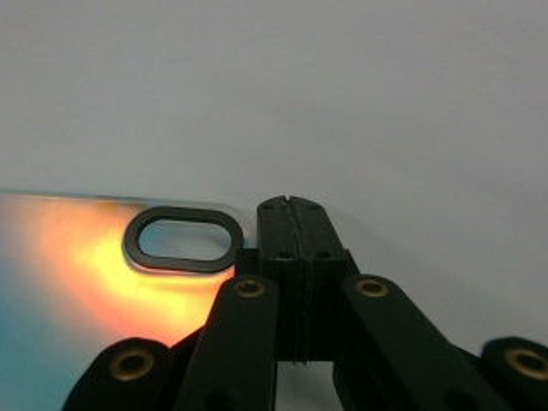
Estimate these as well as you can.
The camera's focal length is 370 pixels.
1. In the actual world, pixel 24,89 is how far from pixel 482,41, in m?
Roughly 0.199m.
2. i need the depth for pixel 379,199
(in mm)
Somewhere near 125mm.
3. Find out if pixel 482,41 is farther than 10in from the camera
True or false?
False
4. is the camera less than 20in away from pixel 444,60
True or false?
True
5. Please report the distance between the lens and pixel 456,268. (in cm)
I'd say 11.4cm.
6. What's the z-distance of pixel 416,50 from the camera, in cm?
About 16.7cm from the camera.
